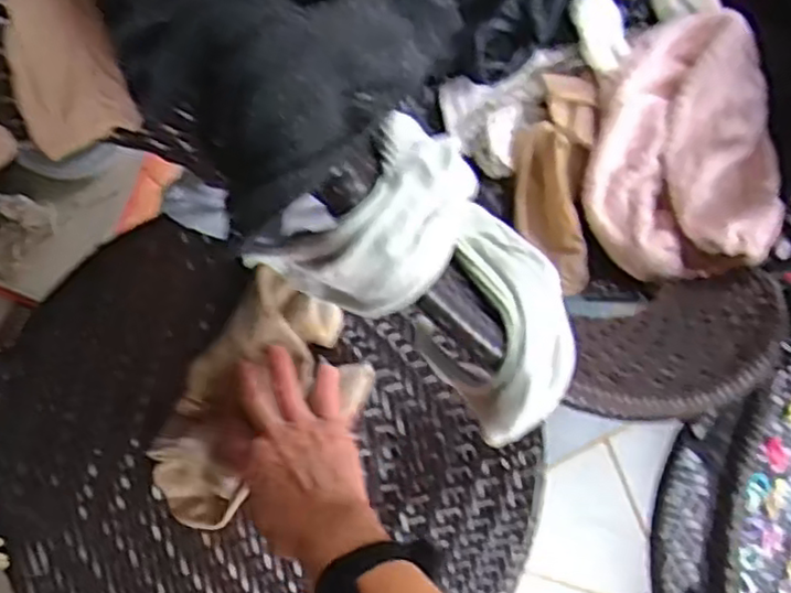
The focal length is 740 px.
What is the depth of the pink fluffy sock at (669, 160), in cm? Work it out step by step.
Endpoints: (685, 14), (685, 279)
Physical span ≈ 21.2 cm
Apparent span = 279 - 14 = 265 px
Distance from the camera = focal length × physical span / apparent span = 740 × 21.2 / 265 = 59.2 cm
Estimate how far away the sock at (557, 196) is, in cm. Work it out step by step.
Endpoints: (582, 73), (569, 296)
Physical span ≈ 18.1 cm
Apparent span = √((582 - 569)² + (296 - 73)²) = 223 px
Distance from the camera = focal length × physical span / apparent span = 740 × 18.1 / 223 = 60.1 cm
